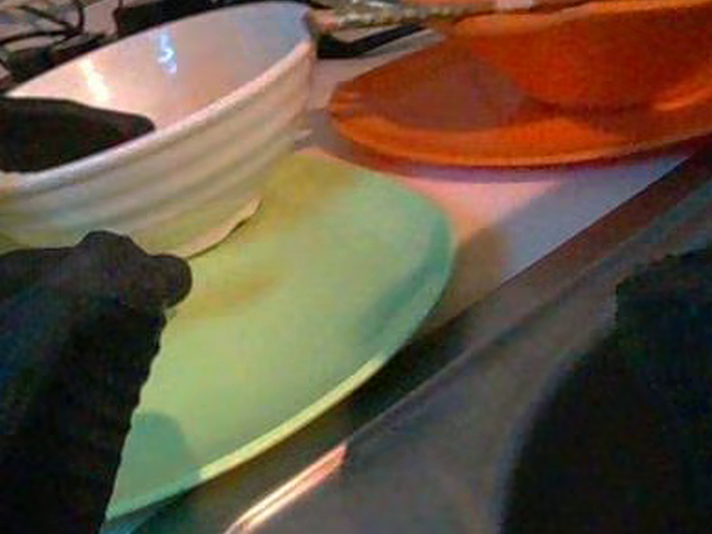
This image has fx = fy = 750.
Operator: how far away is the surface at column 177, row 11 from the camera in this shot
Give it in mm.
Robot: 510 mm
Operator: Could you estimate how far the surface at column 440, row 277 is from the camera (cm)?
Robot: 22.0 cm
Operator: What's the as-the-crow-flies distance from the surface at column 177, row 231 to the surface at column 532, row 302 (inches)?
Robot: 4.7 in
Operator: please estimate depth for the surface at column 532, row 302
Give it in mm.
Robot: 229 mm
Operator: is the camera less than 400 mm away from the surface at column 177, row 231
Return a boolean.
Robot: true
